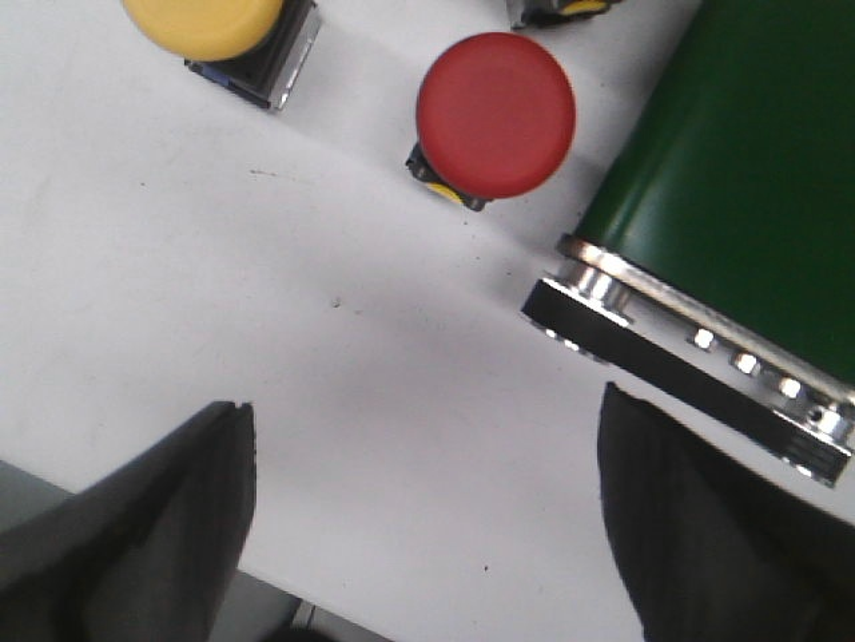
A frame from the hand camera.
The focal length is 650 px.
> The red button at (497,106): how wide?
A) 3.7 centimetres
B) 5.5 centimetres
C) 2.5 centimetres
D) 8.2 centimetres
A
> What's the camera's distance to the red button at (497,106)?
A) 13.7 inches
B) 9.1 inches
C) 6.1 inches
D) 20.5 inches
C
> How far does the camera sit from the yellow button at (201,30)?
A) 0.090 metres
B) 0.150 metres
B
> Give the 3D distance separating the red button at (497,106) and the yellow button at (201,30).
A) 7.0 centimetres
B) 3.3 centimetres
A
